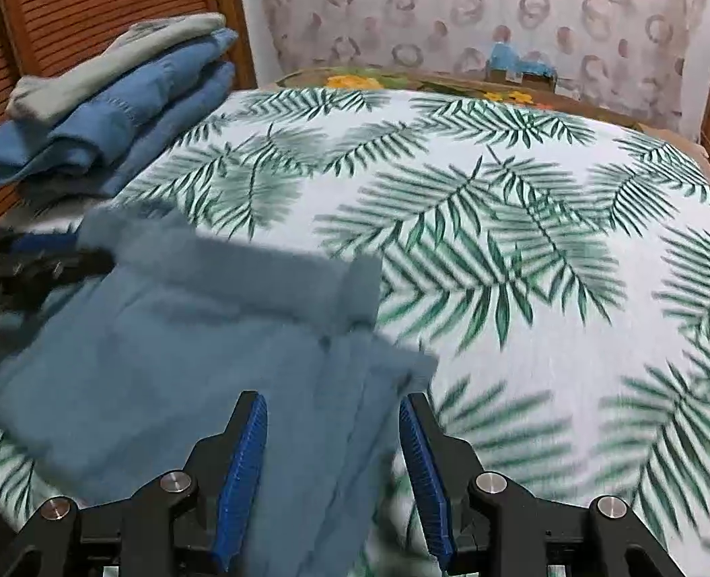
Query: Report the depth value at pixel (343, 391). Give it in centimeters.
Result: Pixel (343, 391) sits about 15.8 centimeters away.
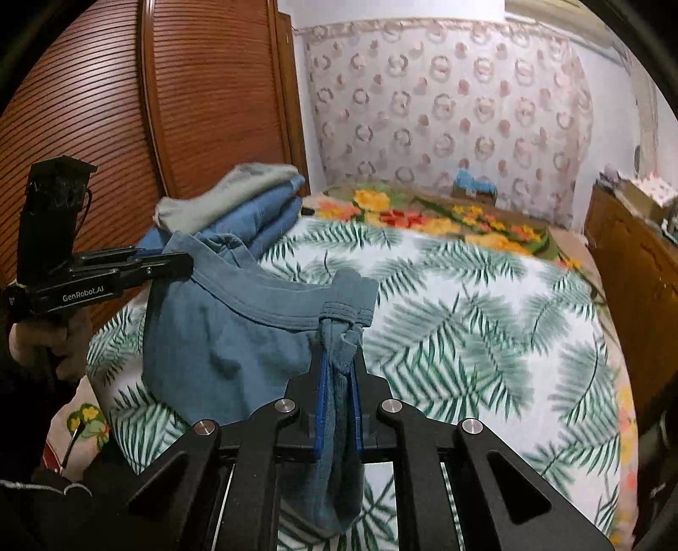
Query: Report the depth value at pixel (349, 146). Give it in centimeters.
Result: Pixel (349, 146) sits about 195.4 centimeters away.
